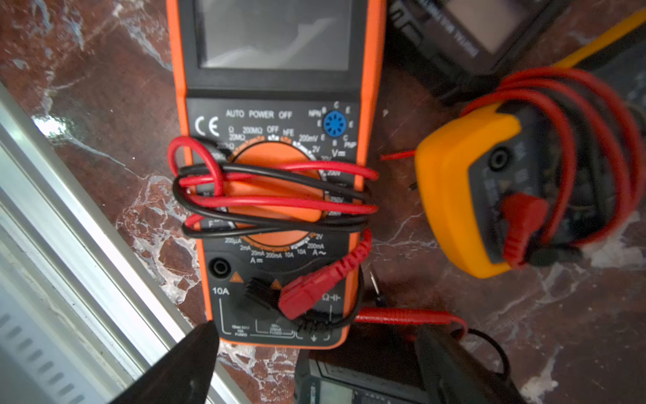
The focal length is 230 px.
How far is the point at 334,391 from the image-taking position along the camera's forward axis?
12.0cm

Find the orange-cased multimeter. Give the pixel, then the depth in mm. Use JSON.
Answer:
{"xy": [275, 154], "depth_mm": 90}

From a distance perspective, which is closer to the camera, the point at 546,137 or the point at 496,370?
the point at 546,137

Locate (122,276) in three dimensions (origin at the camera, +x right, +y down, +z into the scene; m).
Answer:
(-0.131, 0.047, 0.154)

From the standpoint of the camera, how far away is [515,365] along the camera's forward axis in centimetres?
15.2

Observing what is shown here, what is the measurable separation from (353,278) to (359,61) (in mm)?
83

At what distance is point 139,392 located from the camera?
0.198 ft

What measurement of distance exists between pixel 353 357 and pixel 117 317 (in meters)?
0.164

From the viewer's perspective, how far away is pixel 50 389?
0.570 ft

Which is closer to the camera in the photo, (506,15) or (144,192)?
(506,15)

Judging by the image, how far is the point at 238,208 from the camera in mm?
95

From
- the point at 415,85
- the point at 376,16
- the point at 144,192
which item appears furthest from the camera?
the point at 144,192

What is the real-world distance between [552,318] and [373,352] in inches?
4.66

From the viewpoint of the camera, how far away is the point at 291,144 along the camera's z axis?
0.089m

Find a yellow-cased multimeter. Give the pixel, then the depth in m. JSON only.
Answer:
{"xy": [465, 196], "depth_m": 0.087}

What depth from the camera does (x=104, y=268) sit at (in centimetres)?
15.4

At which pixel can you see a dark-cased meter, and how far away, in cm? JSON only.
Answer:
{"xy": [454, 35], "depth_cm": 9.2}

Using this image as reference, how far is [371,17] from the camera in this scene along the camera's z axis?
80 millimetres

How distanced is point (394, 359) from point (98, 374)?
0.704ft

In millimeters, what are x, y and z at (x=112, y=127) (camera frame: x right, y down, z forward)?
(-122, -42, 137)
